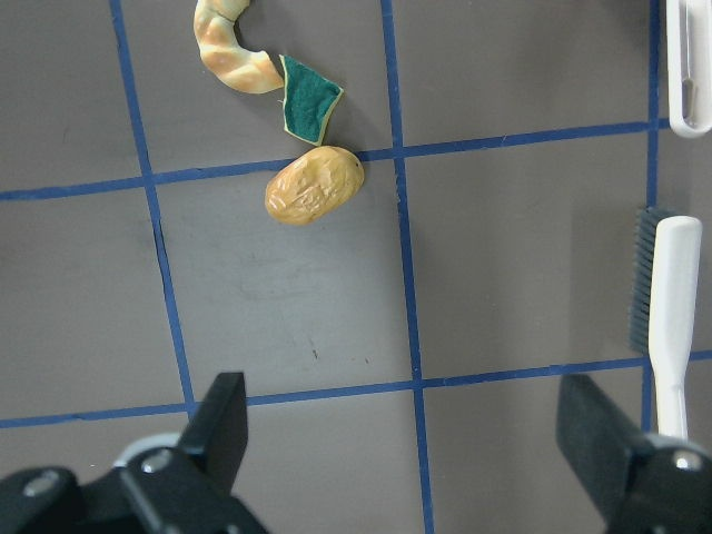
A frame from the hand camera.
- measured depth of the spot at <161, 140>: 19.1in
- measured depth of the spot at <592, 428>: 4.8in
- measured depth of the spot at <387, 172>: 19.3in
